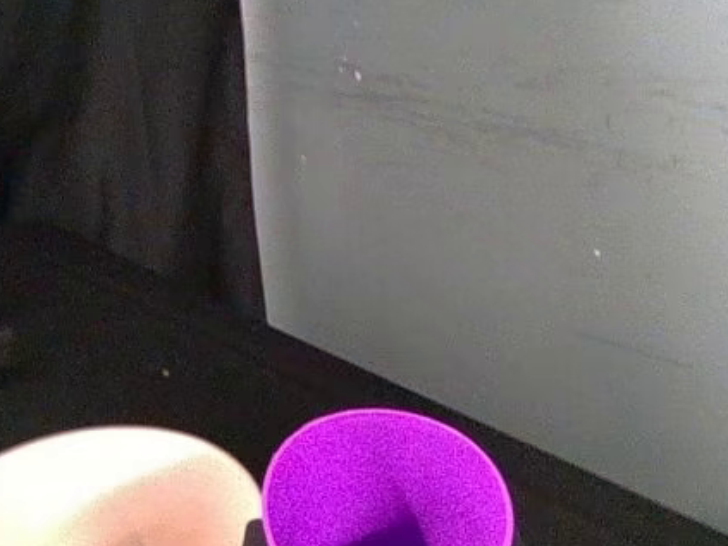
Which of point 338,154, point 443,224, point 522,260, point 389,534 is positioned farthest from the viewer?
point 338,154

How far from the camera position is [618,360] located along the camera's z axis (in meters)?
0.72

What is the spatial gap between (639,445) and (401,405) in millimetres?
378

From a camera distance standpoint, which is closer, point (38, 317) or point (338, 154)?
point (38, 317)

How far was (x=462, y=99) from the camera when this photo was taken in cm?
75.9

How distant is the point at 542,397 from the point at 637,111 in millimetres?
333

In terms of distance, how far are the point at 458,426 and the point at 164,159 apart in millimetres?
630

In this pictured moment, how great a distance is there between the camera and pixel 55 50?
817 mm

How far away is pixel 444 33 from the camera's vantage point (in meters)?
0.75

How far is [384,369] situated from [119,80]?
0.52m

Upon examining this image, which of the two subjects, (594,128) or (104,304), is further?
(594,128)

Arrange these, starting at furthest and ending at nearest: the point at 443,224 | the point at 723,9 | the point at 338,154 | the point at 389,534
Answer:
the point at 338,154 > the point at 443,224 > the point at 723,9 > the point at 389,534

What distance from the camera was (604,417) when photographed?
750mm

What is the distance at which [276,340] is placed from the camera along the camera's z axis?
0.56 m

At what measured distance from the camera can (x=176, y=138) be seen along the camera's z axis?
0.91 m

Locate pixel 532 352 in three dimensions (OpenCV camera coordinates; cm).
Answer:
(19.3, 9.1, 78.5)

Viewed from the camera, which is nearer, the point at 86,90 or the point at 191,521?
the point at 191,521

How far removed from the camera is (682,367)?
2.236 feet

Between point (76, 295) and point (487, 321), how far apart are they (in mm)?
459

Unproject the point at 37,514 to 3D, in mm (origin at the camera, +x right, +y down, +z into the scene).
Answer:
(-145, 107, 289)

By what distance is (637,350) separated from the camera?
706mm

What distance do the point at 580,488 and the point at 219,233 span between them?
62.2cm

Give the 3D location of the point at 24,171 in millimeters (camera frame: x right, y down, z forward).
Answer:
(-434, -130, 849)
